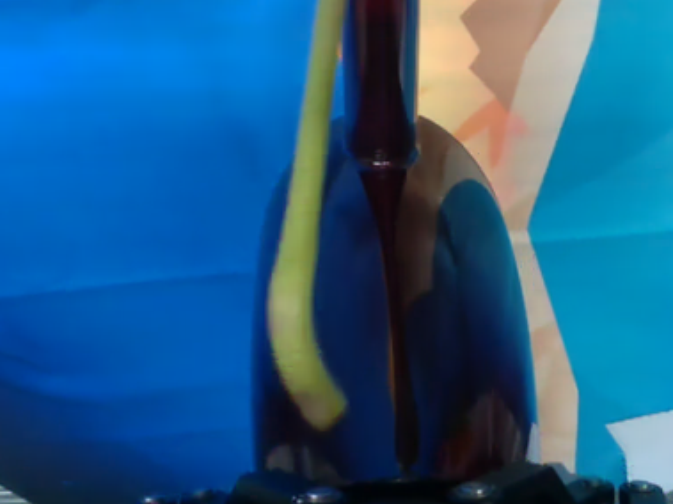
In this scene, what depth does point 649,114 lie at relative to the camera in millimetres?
411

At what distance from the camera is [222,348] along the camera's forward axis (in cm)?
62.0

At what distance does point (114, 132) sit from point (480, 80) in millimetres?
196

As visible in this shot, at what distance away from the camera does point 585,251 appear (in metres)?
0.51

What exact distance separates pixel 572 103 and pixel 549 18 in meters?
0.06

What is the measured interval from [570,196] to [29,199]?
317 mm

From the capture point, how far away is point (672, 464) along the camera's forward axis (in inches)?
29.57

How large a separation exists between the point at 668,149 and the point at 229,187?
9.82 inches

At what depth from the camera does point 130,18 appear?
1.257 feet

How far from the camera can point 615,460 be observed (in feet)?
2.59

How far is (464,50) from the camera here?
0.38 m

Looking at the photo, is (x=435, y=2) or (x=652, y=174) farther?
(x=652, y=174)

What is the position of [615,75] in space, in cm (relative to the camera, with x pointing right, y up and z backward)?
(13.9, 8.9, -39.2)

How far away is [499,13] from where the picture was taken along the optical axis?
366mm

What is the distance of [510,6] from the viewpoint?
362mm

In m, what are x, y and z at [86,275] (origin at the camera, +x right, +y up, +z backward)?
(-0.164, -0.016, -0.547)

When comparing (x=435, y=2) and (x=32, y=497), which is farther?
(x=32, y=497)

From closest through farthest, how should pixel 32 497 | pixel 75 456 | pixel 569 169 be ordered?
1. pixel 569 169
2. pixel 75 456
3. pixel 32 497

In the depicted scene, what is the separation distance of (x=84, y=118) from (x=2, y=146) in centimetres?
5.4

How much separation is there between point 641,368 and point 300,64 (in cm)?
40.1

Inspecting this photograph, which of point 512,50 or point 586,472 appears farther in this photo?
point 586,472

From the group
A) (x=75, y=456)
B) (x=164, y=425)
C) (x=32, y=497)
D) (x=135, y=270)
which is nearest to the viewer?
(x=135, y=270)

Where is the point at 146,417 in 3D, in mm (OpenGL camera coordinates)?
(-166, -146, -725)
